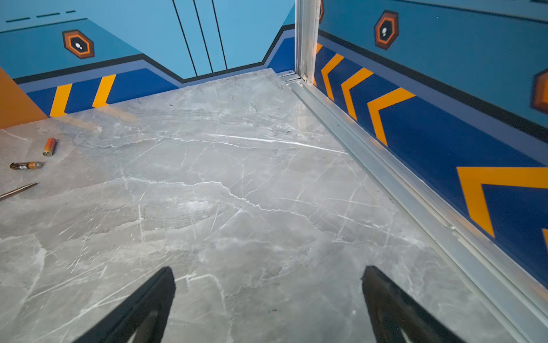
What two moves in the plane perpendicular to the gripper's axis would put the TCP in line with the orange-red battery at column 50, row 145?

left: 36.4cm, down: 3.1cm

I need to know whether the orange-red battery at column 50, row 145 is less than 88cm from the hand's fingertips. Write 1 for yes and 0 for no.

1

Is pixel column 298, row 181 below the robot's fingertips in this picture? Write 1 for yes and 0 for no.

0

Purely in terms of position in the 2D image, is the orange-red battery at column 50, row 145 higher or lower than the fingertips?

higher

